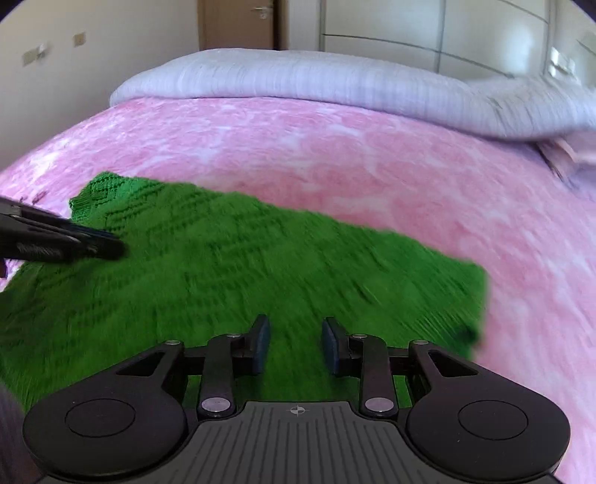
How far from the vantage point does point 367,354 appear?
0.083 metres

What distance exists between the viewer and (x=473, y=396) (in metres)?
0.053

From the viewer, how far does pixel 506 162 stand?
1.421 feet

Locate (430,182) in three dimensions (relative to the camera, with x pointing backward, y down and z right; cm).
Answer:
(-33.3, -10.2, 17.5)

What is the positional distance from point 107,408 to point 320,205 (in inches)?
10.13

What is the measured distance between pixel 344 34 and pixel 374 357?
7.013 ft

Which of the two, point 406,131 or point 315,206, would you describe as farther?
point 406,131

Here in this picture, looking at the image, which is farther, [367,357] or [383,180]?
[383,180]

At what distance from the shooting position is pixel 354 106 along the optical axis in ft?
1.938

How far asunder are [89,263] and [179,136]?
0.393 metres

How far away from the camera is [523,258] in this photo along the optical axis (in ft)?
0.721

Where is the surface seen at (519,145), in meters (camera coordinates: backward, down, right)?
(-0.527, -0.305, 0.591)

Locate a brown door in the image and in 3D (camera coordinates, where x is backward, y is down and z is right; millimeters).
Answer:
(238,22), at (-1544, -1838, -466)

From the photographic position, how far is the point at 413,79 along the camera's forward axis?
552 mm

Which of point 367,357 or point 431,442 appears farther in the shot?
point 367,357

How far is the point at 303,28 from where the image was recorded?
1517mm

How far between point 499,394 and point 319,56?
0.927m

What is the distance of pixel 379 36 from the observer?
54.34 inches
